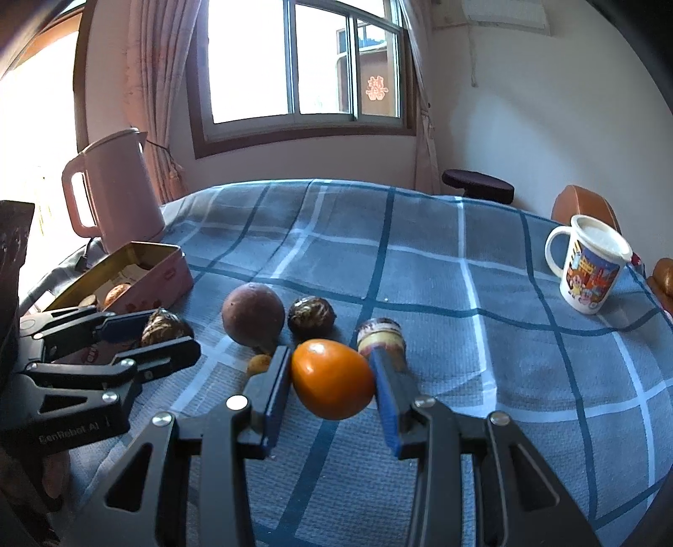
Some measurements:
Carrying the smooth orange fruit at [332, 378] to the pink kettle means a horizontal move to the left in the frame.
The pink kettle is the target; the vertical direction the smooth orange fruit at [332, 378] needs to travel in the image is up.
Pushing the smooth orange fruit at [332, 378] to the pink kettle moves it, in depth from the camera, farther
